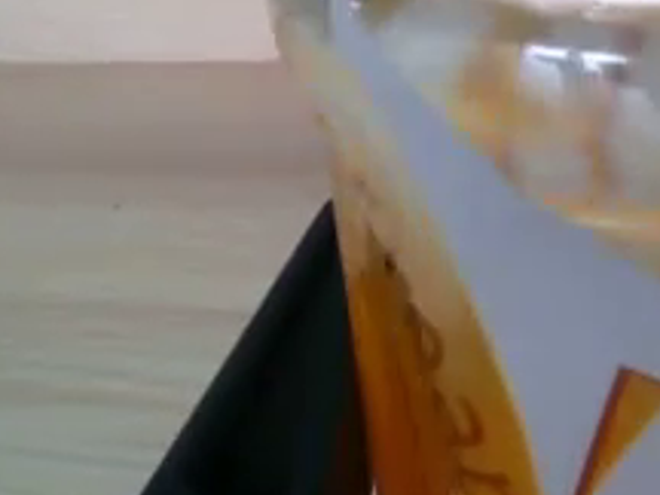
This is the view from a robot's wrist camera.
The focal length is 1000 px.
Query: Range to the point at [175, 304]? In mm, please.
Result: 355 mm
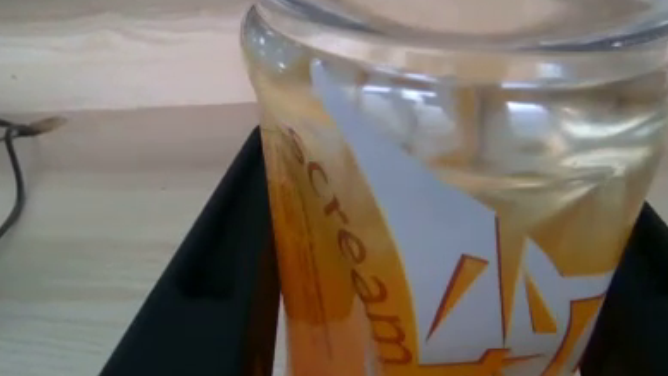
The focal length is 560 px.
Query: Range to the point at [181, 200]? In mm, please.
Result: 423 mm
